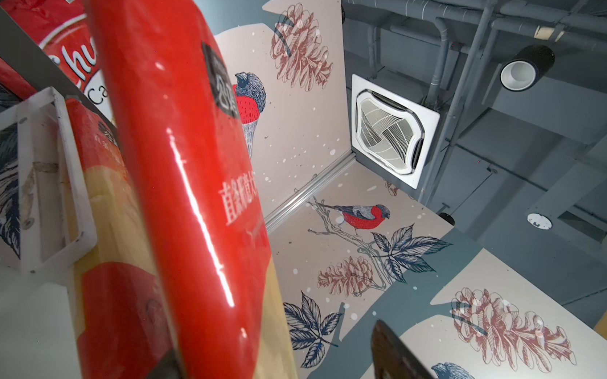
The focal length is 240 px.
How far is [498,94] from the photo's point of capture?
1.825 m

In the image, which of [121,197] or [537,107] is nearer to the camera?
[121,197]

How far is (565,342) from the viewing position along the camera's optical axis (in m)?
0.604

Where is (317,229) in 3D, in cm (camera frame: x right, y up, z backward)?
(4.5, -13.1, -85.8)

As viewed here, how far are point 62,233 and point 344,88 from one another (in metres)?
0.789

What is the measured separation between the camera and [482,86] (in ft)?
6.293

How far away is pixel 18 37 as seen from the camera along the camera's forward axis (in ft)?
0.683

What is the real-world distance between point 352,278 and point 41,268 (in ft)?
2.361

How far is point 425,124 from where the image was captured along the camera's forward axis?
215.7 cm

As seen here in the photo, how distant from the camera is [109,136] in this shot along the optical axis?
0.839 feet

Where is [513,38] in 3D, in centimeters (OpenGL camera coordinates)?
(125.6, 84.8, -156.7)

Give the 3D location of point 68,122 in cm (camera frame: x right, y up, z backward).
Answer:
(-21.4, 5.7, -20.8)

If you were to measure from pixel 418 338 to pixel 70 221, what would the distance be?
748 mm

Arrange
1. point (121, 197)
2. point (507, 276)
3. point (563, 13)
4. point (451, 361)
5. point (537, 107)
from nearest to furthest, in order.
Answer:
point (121, 197)
point (451, 361)
point (507, 276)
point (563, 13)
point (537, 107)

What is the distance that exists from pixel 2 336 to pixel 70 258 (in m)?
0.247

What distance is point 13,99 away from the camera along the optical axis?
0.236 meters

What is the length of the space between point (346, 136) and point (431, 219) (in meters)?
0.393

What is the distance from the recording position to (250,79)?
1.917 feet

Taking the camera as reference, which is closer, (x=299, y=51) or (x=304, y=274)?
(x=299, y=51)

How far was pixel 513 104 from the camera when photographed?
1.788 meters

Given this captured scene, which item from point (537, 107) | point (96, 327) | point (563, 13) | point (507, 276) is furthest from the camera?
point (537, 107)

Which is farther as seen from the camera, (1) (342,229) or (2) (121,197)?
(1) (342,229)

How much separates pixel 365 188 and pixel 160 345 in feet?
2.768
